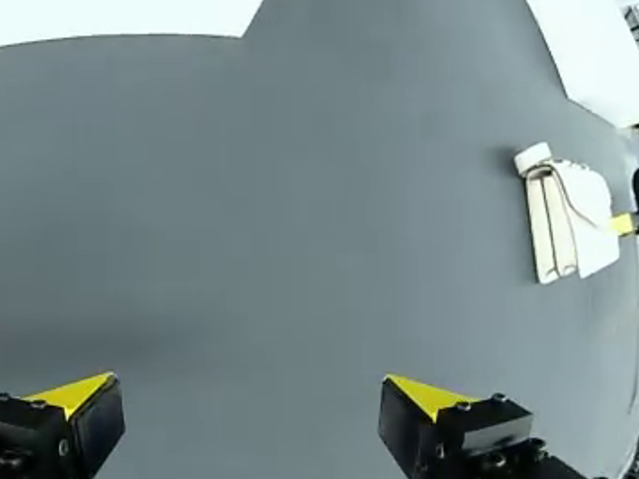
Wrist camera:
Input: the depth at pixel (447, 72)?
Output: About 15.2 in.
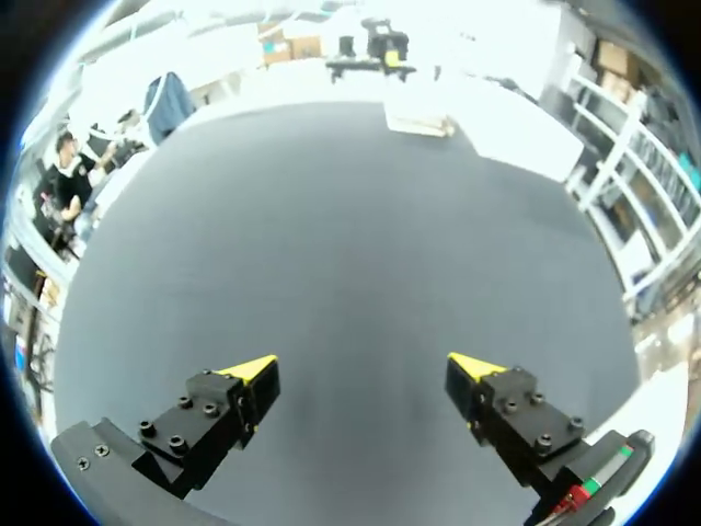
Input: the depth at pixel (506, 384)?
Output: About 2.7 in.
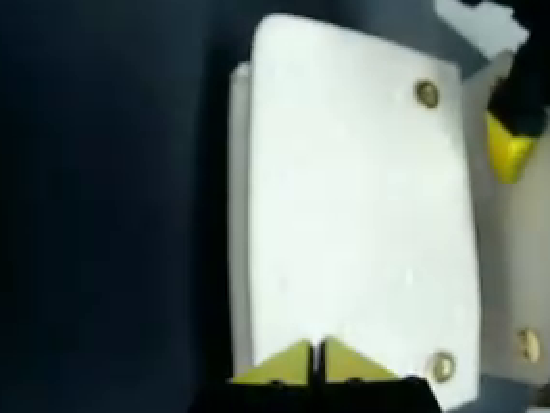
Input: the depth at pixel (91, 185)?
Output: About 6.8 in.
